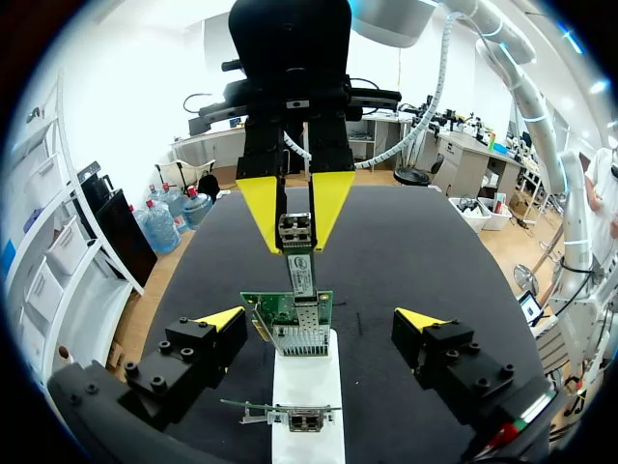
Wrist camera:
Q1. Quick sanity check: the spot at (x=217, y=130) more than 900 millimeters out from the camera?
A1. Yes

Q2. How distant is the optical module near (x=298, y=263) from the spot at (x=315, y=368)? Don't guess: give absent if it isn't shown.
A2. About 171 millimeters

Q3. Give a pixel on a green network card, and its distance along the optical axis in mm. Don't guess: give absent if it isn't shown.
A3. (x=287, y=308), 147 millimeters

